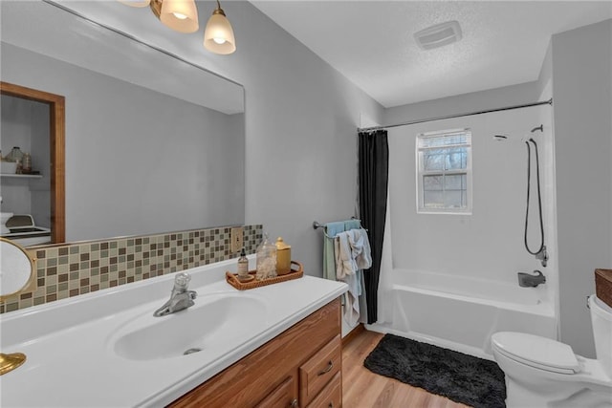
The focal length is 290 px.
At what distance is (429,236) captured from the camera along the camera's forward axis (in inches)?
128

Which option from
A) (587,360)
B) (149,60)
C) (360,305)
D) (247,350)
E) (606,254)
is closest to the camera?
(247,350)

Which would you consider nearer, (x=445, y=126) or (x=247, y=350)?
(x=247, y=350)

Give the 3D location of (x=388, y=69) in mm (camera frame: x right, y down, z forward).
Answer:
(705, -1149, 2453)

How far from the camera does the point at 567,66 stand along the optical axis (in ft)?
6.23

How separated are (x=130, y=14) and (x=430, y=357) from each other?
2.80 metres

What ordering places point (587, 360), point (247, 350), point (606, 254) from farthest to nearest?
point (606, 254), point (587, 360), point (247, 350)

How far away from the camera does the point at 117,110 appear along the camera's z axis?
1.07 metres

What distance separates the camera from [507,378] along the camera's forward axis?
1.63m

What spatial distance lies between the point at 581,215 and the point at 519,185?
3.44ft

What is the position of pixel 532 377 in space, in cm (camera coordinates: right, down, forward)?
(115, 89, 147)

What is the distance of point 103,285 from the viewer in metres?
1.02

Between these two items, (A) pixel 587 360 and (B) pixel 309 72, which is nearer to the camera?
(A) pixel 587 360

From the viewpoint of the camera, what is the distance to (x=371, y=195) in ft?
8.91

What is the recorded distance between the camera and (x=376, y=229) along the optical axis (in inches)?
106

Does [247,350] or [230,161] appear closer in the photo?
[247,350]

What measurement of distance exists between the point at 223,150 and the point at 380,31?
52.7 inches

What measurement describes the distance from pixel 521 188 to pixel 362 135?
1.64 metres

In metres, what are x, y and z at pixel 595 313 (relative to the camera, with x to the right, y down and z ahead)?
(1.37, 0.52, 1.36)

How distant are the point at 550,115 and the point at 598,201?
718 millimetres

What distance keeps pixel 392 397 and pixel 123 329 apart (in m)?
1.70

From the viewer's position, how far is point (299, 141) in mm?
2010

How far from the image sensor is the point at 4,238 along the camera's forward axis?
77 cm
